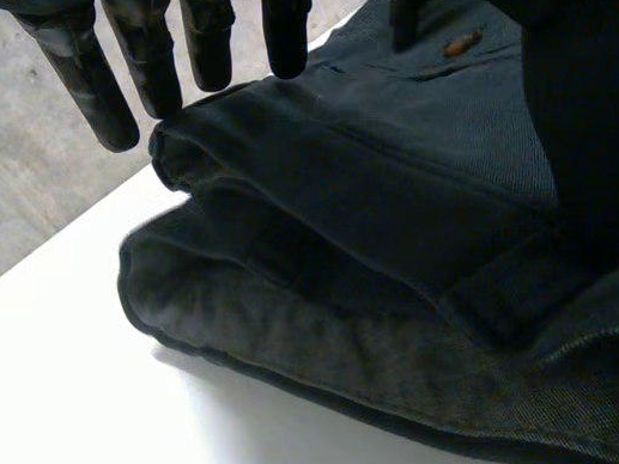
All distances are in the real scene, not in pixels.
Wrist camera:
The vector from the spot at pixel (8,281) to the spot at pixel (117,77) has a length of 27.4 cm.
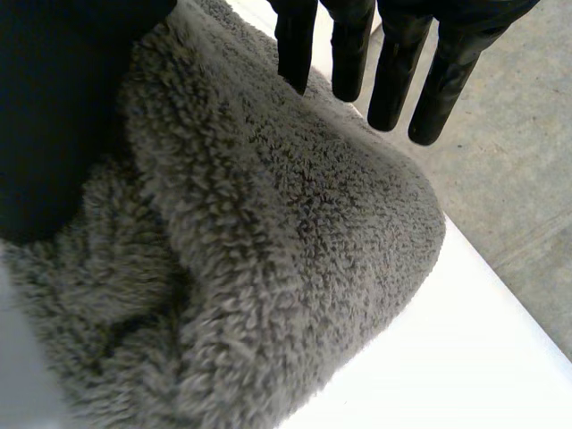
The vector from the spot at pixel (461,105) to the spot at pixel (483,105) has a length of 4.0 cm.
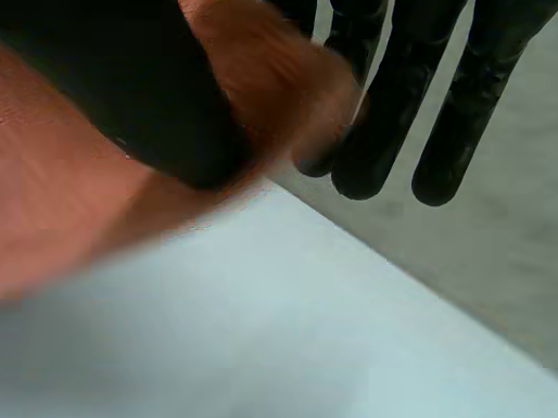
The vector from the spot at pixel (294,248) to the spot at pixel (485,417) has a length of 28.6 cm.
